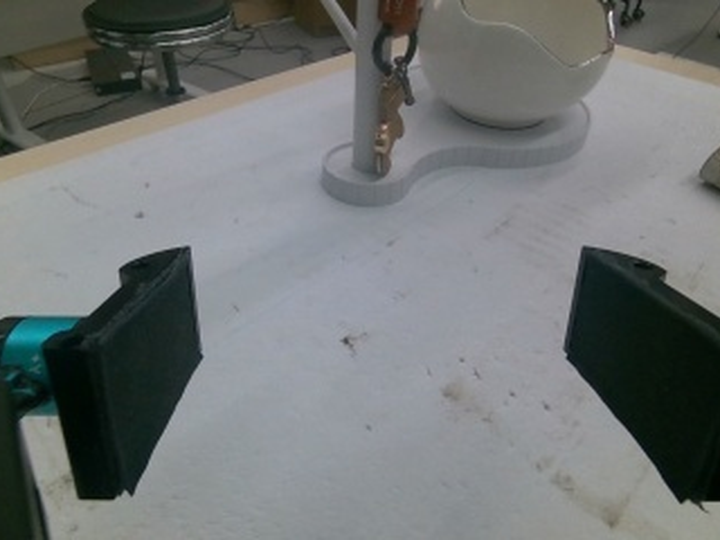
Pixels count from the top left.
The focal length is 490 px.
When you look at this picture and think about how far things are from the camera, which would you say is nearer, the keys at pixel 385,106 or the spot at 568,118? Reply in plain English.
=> When the keys at pixel 385,106 and the spot at 568,118 are compared by distance to the camera, the closer is the keys at pixel 385,106.
